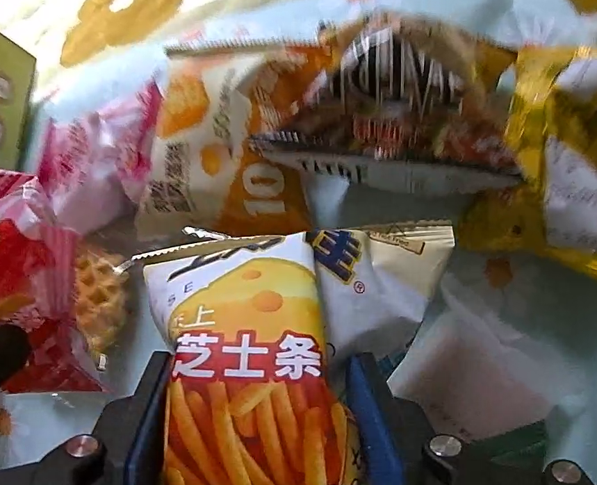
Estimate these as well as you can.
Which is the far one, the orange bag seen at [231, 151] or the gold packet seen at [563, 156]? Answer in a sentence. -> Checking the orange bag seen at [231, 151] against the gold packet seen at [563, 156], the farther from the camera turns out to be the orange bag.
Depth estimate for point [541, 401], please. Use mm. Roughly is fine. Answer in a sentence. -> The estimated depth of point [541, 401] from the camera is 152 mm.
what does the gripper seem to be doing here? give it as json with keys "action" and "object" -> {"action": "grasping or picking up", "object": "snack packet with fries pictured on it"}
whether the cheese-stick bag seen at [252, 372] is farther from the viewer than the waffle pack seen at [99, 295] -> nope
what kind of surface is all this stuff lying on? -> it's lying on a pale blue surface with some flower-like patterns on it.
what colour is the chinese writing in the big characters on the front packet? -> the big characters are white.
